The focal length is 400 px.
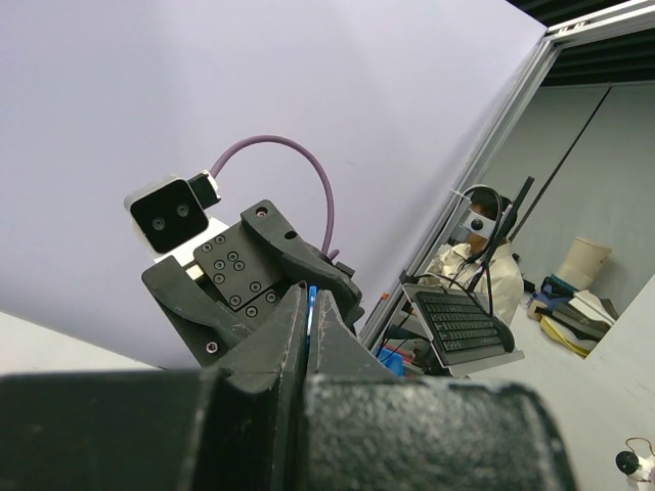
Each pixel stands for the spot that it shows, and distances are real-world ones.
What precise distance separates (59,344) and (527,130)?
461.0cm

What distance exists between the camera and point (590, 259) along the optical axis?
277.3cm

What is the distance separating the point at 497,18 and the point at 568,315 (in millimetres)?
2438

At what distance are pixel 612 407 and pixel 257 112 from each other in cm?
242.2

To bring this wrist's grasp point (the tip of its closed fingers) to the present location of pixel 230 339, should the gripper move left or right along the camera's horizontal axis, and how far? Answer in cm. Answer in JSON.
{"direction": "left", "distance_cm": 3.9}

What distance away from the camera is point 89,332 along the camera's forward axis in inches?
33.59

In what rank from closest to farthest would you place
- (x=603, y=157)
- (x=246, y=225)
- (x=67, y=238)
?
(x=246, y=225) → (x=67, y=238) → (x=603, y=157)

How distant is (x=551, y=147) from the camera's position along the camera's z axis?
149.90 inches

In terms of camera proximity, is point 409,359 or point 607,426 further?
point 607,426

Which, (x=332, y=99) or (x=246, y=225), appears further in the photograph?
(x=332, y=99)

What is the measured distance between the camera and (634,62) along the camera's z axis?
10.410ft

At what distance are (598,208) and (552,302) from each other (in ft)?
2.94

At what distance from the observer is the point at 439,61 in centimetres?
72.3

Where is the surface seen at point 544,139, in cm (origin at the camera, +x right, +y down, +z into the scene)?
(216.5, -109.0, 393.2)

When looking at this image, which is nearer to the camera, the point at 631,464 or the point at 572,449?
the point at 631,464

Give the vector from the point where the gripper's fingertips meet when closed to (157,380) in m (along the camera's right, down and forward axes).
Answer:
(-0.009, -0.006, -0.116)

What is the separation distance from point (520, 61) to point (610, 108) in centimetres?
349.6

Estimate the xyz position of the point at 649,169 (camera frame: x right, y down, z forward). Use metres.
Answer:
(2.301, -0.574, 2.823)

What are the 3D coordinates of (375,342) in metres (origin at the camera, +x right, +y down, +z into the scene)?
(0.108, 0.200, 0.877)

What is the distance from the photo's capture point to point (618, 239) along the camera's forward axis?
9.122 feet

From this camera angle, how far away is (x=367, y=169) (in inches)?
30.68

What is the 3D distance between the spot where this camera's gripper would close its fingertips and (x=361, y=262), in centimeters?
69.7

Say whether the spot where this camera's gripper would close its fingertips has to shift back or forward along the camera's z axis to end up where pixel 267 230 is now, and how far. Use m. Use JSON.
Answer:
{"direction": "forward", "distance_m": 0.104}

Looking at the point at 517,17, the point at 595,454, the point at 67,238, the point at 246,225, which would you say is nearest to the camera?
the point at 246,225

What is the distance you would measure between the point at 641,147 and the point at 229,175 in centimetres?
341.7

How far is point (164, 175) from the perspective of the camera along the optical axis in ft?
2.48

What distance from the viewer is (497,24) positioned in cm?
70.8
